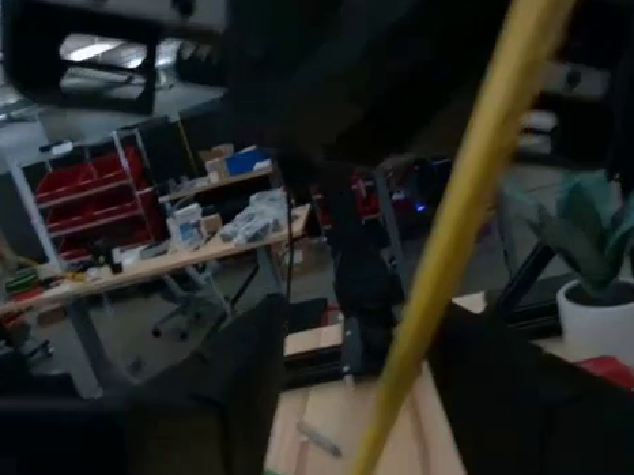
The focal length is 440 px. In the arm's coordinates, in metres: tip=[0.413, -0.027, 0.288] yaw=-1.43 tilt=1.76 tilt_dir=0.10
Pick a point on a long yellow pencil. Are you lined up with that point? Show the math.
Long yellow pencil: at (536, 17)
Where the gripper would land if lowered vertically: (364, 320)
Error right in the picture ~ 0.031 m
Error up in the picture ~ -0.045 m (measured in the arm's xy plane; from this camera angle, the point appears above the landing spot)
Picture right, in the arm's axes = (cos(yaw), sin(yaw)) = (cos(-1.43), sin(-1.43)) = (0.140, -0.990)
Picture up, in the arm's axes = (-sin(yaw), cos(yaw)) = (0.990, 0.140)
Move = error right * picture right + error up * picture up = 0.031 * (0.140, -0.990) + (-0.045) * (0.990, 0.140) = (-0.040, -0.037) m
Target = tip + move = (0.413, -0.027) + (-0.040, -0.037) = (0.373, -0.064) m
Distance to move = sqrt((-0.040)**2 + (-0.037)**2) = 0.054 m
Lined up (within 0.02 m)? 0.054 >= 0.02, so no
